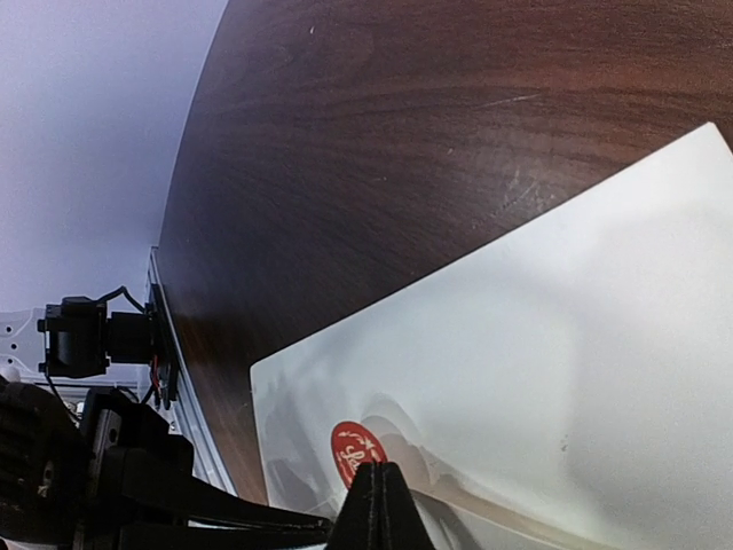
What's the distance to the point at <554, 432> from the camera position in cm? Number only.
7.7
What's the range from the camera to the point at <589, 24> in cm? Number only.
7.5
Next: the point at <540, 38> or the point at <424, 449>, which is closer to the camera?
point at <540, 38>
The point at <589, 24> from the point at <576, 490>, distance in cm? Number only.
11.3
